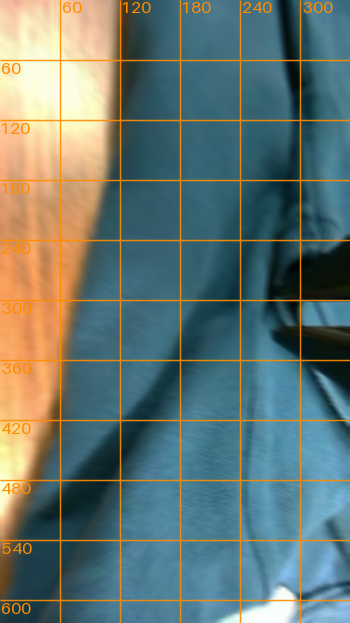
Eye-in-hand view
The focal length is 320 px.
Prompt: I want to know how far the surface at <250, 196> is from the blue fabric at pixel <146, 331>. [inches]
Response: 4 inches.

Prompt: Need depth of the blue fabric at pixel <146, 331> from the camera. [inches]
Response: 5 inches.

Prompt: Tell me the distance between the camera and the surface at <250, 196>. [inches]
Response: 6 inches.

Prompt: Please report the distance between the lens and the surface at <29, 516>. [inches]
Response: 4 inches.

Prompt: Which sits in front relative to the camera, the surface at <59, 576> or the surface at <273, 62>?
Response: The surface at <59, 576>.

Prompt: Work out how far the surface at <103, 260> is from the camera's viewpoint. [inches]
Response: 5 inches.

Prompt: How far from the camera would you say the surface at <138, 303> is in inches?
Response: 5 inches.

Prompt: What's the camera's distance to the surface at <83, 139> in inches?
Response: 5 inches.

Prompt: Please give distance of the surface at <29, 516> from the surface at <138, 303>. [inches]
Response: 3 inches.

